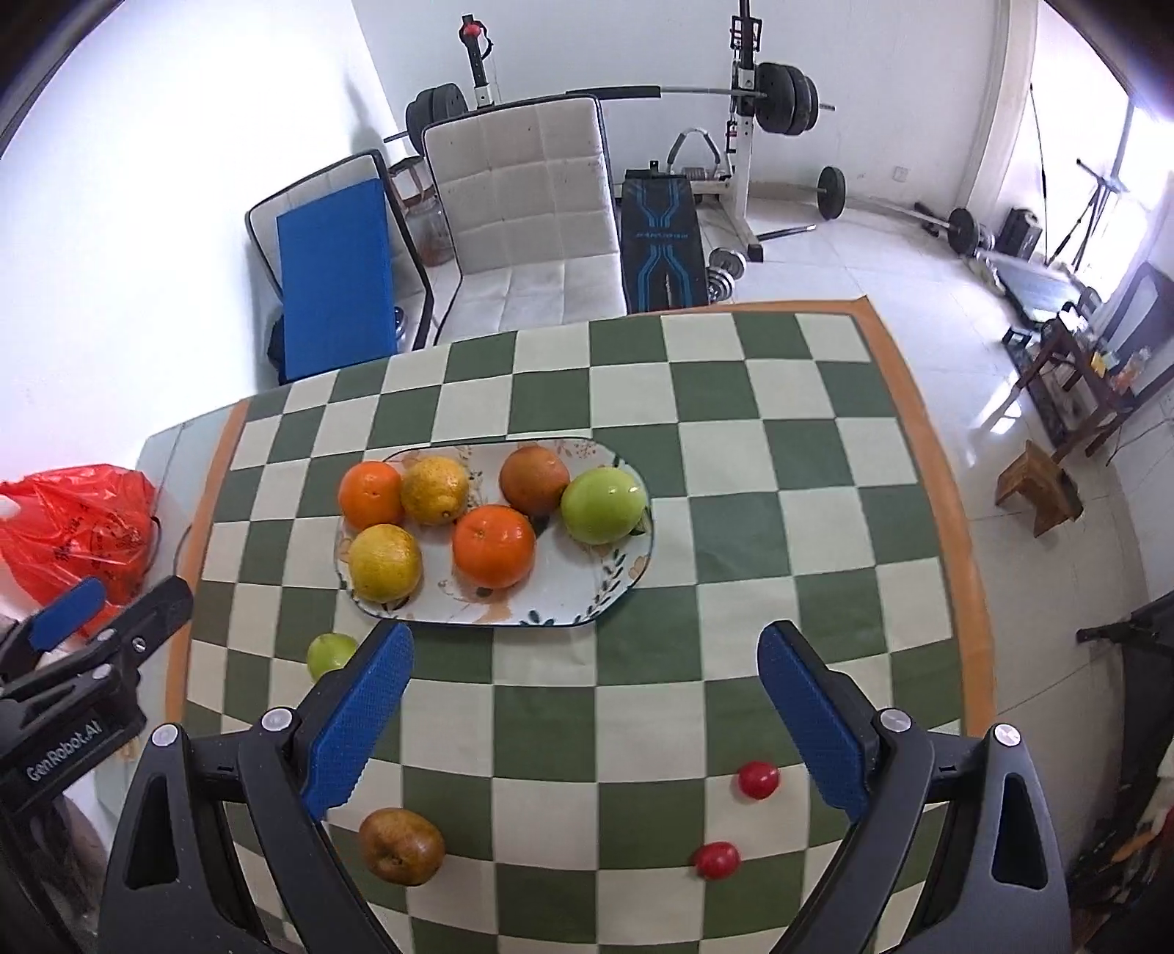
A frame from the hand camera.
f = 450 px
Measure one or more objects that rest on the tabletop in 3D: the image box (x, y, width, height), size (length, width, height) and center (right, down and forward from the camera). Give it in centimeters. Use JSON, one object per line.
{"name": "small red fruit", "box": [737, 761, 43, 39], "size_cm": [2.7, 2.5, 2.2], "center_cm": [12.0, 20.9, 24.9]}

